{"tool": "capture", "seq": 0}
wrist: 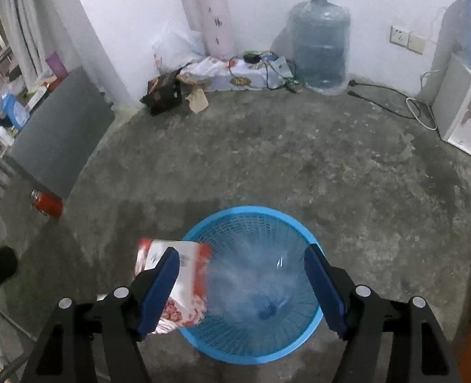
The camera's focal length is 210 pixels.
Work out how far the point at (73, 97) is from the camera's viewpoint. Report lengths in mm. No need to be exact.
726mm
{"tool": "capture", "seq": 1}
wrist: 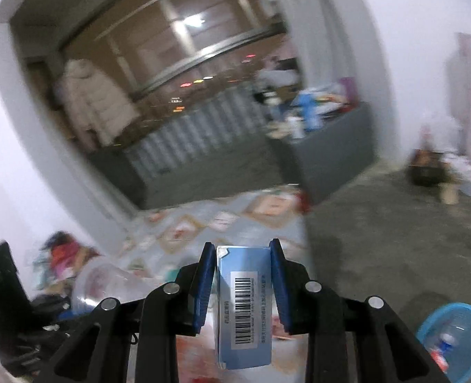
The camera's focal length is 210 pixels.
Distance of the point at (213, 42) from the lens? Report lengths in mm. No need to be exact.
1957mm
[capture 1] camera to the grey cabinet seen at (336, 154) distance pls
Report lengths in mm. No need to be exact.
1005mm
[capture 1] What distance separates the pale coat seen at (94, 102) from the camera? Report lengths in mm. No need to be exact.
1597mm
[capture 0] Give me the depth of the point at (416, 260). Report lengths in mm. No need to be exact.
409mm
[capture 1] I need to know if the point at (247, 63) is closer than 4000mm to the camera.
yes
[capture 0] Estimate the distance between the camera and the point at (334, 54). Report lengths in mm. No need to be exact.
662mm
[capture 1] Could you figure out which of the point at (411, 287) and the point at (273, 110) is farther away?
the point at (273, 110)
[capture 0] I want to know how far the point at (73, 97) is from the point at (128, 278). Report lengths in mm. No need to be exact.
866mm
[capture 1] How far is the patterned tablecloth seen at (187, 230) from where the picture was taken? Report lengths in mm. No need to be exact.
610mm
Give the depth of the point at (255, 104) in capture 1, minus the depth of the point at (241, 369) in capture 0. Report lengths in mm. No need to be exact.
1863mm
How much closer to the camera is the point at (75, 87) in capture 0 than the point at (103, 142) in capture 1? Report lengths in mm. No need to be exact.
1003mm
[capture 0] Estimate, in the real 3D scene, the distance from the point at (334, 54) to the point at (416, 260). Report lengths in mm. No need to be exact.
796mm
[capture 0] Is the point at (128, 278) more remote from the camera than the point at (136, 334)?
yes
